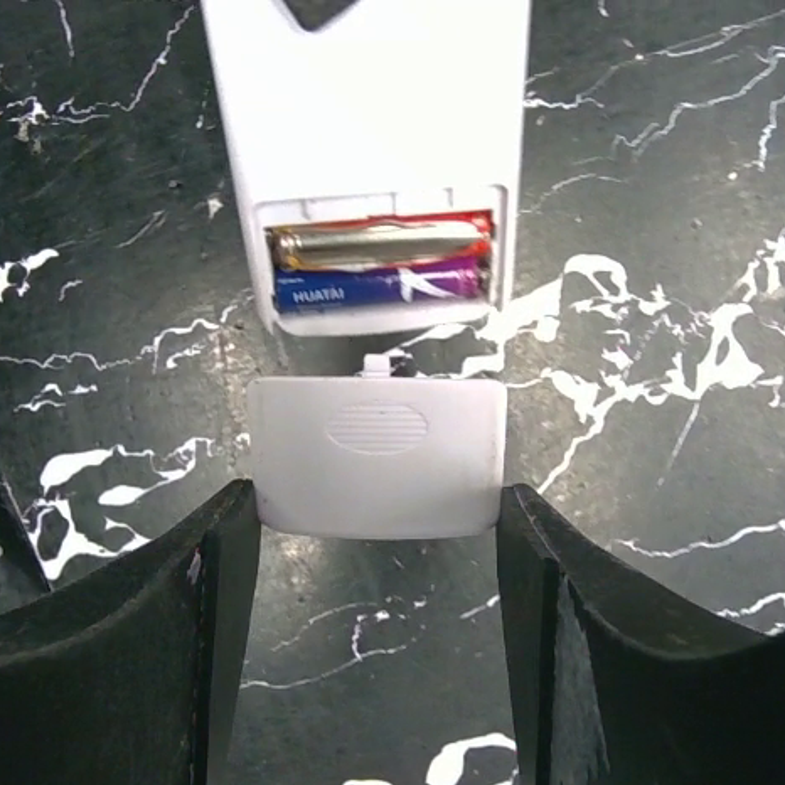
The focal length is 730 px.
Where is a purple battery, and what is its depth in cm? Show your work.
Location: (448, 278)
Endpoints: (274, 293), (484, 276)
Apparent size = sqrt((484 - 274)^2 + (293 - 276)^2) = 211 px
True size ≈ 4.3 cm
Depth = focal length * true size / apparent size = 730 * 4.3 / 211 = 14.9 cm
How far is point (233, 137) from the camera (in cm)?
12.5
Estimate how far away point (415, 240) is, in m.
0.143
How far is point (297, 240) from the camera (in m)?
0.140
